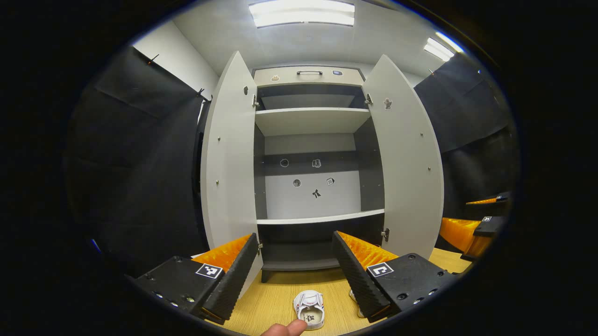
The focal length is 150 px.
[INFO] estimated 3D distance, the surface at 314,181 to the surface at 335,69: 26.6in
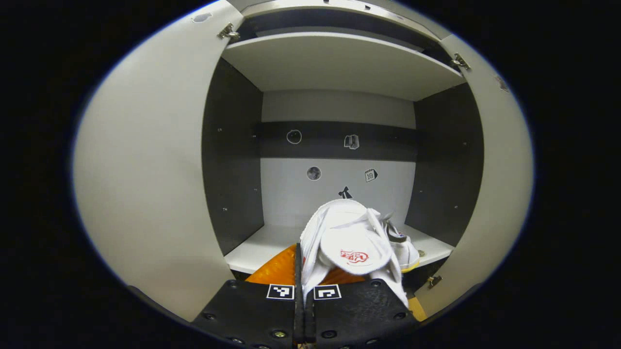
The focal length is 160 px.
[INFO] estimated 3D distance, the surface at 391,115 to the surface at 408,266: 11.9in
